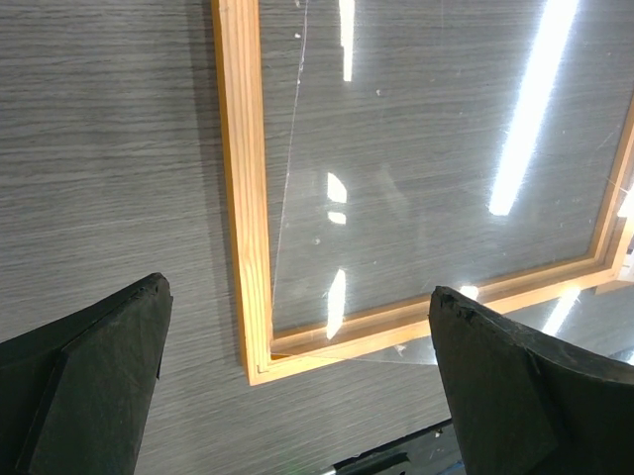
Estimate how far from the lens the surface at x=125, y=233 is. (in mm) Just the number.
215
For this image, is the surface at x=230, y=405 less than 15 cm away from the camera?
No
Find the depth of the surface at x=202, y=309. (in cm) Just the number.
24.8
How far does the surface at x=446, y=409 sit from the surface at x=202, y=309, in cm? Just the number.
25.5
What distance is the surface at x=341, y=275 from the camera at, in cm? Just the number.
28.1
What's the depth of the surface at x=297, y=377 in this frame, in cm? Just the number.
29.8
